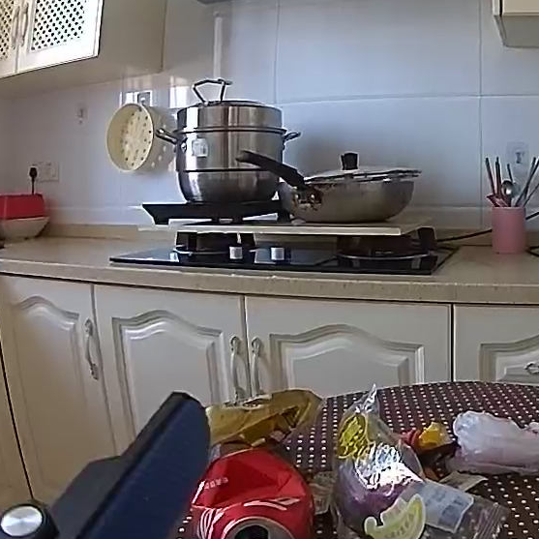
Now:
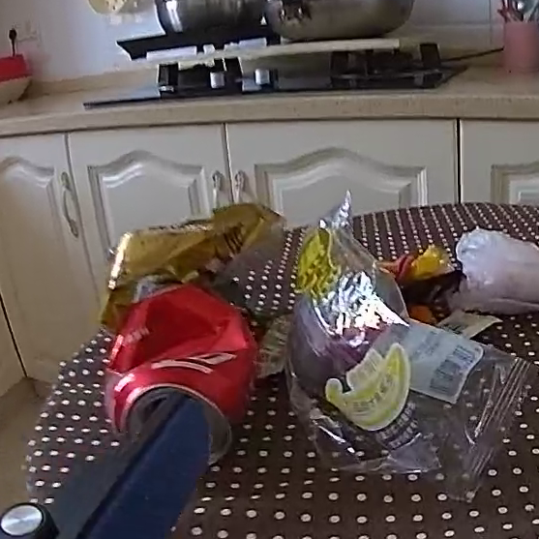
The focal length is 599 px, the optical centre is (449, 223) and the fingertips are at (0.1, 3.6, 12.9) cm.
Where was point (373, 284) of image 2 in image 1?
[399, 454]
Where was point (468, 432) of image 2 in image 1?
out of view
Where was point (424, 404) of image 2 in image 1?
[434, 534]
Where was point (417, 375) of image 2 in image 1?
[430, 515]
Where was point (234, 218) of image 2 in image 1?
[290, 402]
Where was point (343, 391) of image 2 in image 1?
[377, 525]
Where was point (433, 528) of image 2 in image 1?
out of view
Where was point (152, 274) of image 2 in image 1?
[228, 440]
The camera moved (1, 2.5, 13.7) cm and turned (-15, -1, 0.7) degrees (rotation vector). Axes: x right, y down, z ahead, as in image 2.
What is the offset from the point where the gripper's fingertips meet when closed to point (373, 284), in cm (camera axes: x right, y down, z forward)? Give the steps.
Same point in image 1: (399, 454)
Lens distortion: large, but it mostly cancels out here
Corrected for the turn = (399, 454) rotated by (15, 1, -0.7) degrees = (414, 287)
Disparity in x = 414 - 373 = 41 px
Pixels from centre = 414 - 449 = -35 px
Depth = (focal length * move right - pixels from centre * move ahead) / disparity = (599 * 1 - (-35) * 13.7) / 41 = (599 - (-479.5)) / 41 = 1078.5 / 41 = 26.3 cm
Right of the camera = (x - centre x) * depth / focal length = (373 - 449) * 26.3 / 599 = -3.3 cm
Down from the camera = (y - centre y) * depth / focal length = (284 - 223) * 26.3 / 599 = 2.7 cm
Offset = (right, down, depth) - fingertips = (-3.3, 2.7, 26.3) - (0.1, 3.6, 12.9) = (-3.4, -0.9, 13.4) cm
Would closing now pinch that exact spot? no
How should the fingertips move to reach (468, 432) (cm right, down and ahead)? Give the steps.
Same point in image 1: out of view, so can't triangulate
Estimated depth ≈ 23.4 cm
Right of the camera ≈ 0.8 cm
Down from the camera ≈ 8.5 cm
Offset = (right, down, depth) - fingertips = (0.8, 8.5, 23.4) - (0.1, 3.6, 12.9) = (0.7, 4.9, 10.5) cm
Would closing now pinch that exact spot? no
